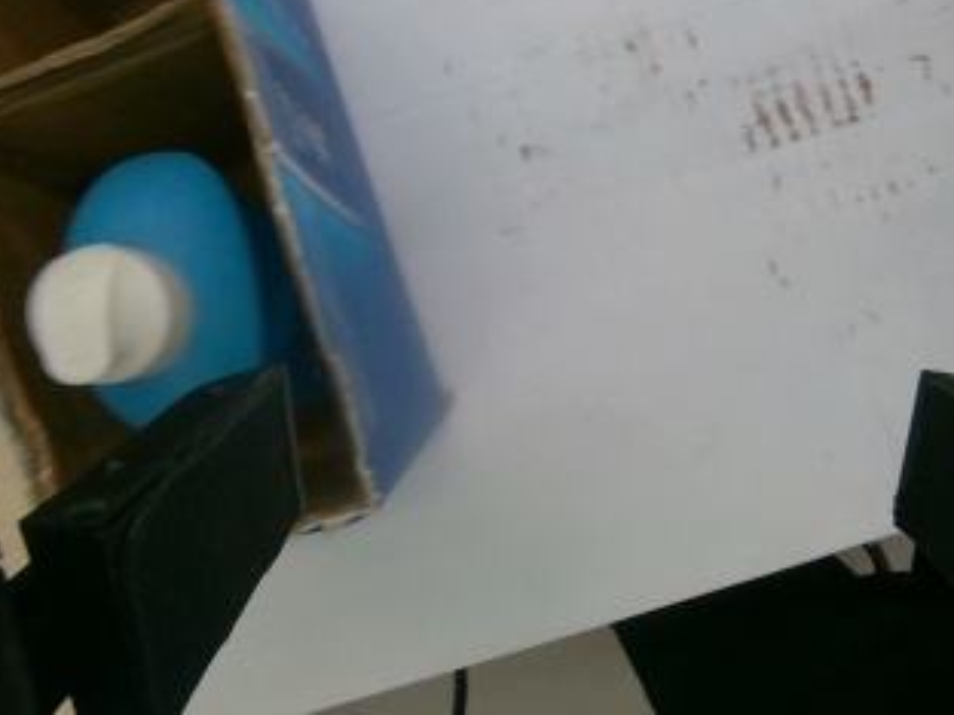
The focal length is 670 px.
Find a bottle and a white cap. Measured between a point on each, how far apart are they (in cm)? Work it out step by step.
Bottle: pixel (163, 307), depth ≈ 16.0 cm
White cap: pixel (108, 304), depth ≈ 15.0 cm
Offset across the image ≈ 0.7 cm
Depth offset = 16.0 - 15.0 = 1.0 cm
Total distance = √(offset across the image² + depth offset²) = √(0.7² + 1.0²) = 1.2 cm
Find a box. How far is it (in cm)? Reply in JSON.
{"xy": [53, 77], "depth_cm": 18.7}
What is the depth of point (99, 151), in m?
0.246
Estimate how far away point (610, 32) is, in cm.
34.0
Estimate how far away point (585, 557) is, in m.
0.365
